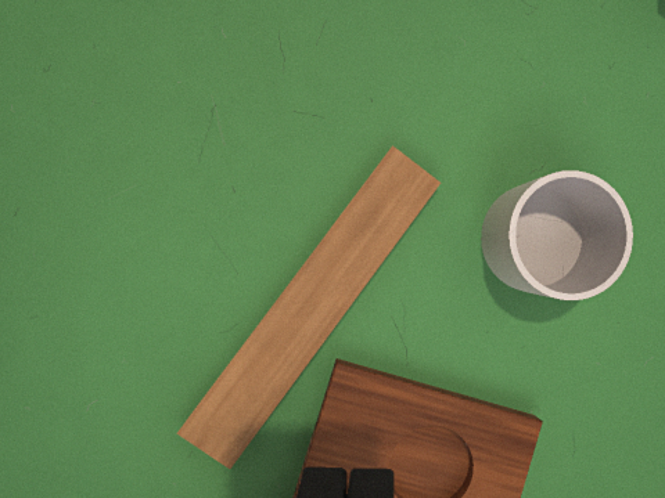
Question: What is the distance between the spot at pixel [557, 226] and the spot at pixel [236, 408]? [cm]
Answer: About 17.1 cm.

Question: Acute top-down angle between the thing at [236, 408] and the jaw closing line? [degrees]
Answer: About 55 degrees.

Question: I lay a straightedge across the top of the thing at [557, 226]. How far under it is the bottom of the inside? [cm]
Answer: About 3.8 cm.

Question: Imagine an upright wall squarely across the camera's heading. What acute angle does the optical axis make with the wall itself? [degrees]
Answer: About 1 degree.

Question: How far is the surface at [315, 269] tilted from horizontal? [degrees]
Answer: About 0 degrees.

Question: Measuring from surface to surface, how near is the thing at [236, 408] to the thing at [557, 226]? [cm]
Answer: About 2.7 cm.

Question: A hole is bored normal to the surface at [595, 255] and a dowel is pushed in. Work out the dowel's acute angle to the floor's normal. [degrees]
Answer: About 89 degrees.

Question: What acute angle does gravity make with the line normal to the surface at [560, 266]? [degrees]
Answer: About 1 degree.

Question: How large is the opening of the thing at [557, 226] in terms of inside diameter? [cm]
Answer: About 4.8 cm.

